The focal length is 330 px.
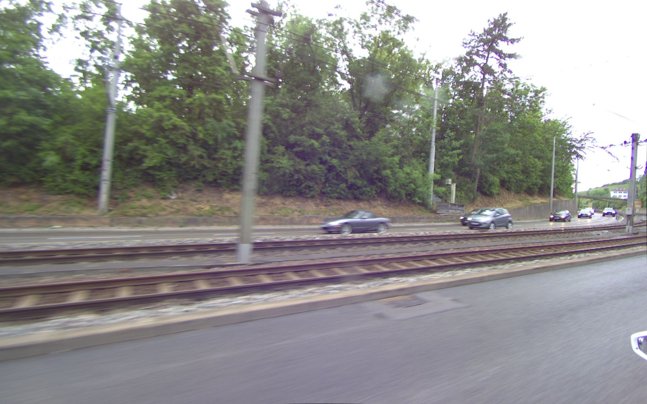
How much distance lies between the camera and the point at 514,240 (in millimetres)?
14755

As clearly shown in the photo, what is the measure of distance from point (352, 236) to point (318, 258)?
18.5ft

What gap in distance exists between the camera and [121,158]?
19.3 metres

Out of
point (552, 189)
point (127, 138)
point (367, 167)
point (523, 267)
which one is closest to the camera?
point (523, 267)

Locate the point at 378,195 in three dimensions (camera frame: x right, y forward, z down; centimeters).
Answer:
(436, 2732, -69)

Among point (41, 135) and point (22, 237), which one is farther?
point (41, 135)

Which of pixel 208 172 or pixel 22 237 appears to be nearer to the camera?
pixel 22 237

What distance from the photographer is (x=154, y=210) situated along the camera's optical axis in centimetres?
1777

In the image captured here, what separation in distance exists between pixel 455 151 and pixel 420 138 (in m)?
6.47

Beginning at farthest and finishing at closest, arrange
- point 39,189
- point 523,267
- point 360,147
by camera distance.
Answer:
point 360,147
point 39,189
point 523,267

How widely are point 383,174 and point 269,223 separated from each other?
11.2 metres

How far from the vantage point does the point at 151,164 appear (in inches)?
744

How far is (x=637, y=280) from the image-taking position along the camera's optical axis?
703 centimetres

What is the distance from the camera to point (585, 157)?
174ft

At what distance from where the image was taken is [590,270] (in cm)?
790

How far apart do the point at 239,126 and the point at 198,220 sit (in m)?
6.40

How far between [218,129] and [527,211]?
38786 millimetres

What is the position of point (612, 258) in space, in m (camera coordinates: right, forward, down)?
(8.78, 10.16, 1.58)

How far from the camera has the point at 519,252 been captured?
34.1 feet

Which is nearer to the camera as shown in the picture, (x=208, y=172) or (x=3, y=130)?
(x=3, y=130)

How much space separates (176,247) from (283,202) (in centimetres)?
1348

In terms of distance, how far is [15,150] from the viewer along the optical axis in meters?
15.9

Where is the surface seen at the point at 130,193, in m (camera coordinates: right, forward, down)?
(-10.74, 18.26, -0.60)
